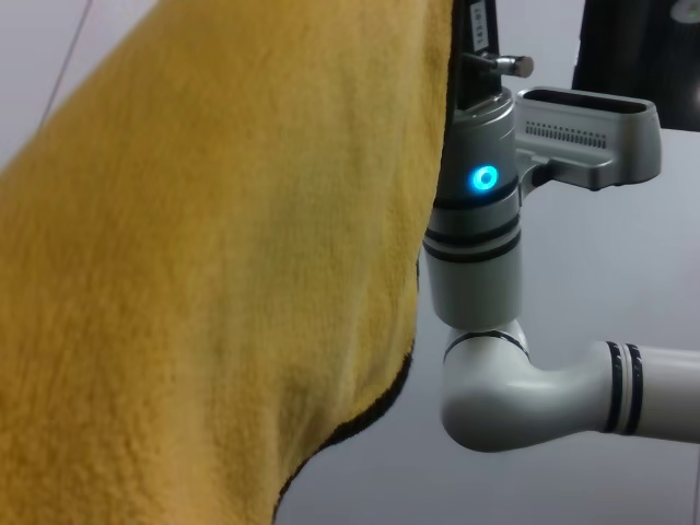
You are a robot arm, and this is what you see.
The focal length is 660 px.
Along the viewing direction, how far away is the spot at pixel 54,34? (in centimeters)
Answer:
approx. 54.4 cm
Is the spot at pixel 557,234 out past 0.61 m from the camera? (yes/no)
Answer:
yes
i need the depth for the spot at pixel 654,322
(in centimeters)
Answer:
approx. 109.5 cm
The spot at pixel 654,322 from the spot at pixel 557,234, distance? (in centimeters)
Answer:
approx. 20.9 cm
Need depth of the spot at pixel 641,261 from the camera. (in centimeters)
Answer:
approx. 110.7 cm
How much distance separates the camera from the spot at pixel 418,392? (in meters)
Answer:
approx. 0.844 m
